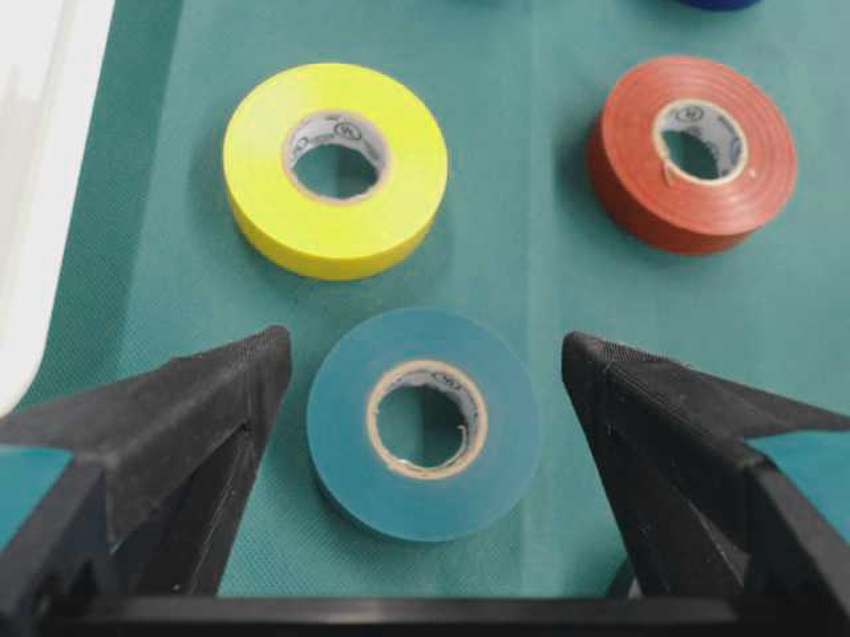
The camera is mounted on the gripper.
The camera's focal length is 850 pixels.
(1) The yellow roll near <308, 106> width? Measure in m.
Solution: 0.072 meters.
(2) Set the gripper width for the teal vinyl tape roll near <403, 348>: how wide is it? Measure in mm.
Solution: 69 millimeters.
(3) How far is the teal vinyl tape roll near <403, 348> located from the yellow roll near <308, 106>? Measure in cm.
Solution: 9.0 centimeters.
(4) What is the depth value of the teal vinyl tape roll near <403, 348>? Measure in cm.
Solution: 25.9 centimeters.
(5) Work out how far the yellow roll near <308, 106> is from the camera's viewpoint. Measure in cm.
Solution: 28.4 centimeters.
